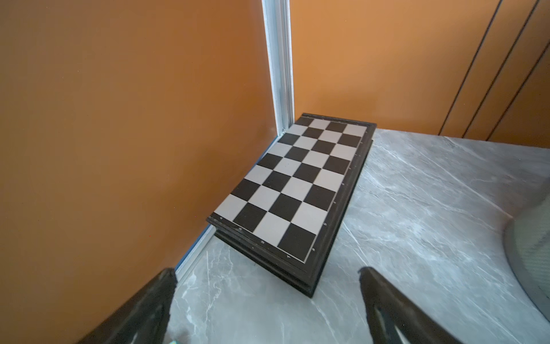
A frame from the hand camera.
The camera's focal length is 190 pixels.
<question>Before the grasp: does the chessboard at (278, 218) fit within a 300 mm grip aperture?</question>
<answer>Yes</answer>
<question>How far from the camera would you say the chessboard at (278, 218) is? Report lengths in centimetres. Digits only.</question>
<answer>25.4</answer>
